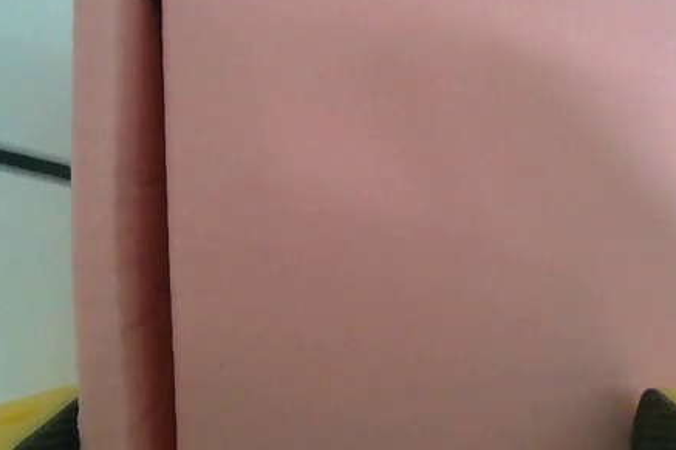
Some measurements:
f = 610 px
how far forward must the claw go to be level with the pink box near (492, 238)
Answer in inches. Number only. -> 0.6
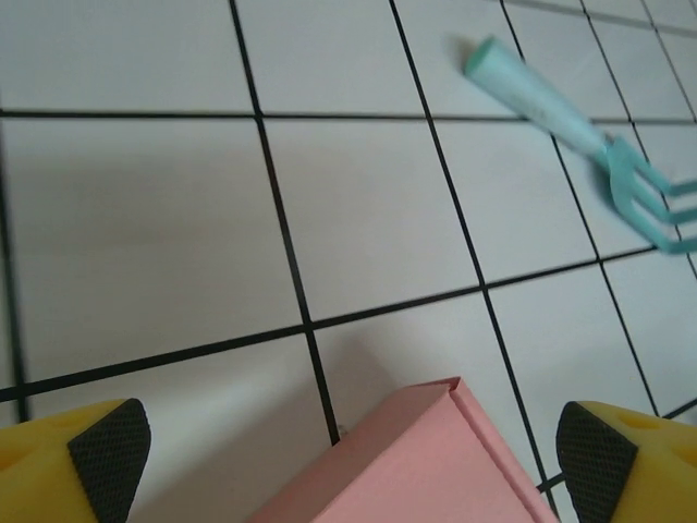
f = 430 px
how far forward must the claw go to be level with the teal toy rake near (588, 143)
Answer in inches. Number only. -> 8.5
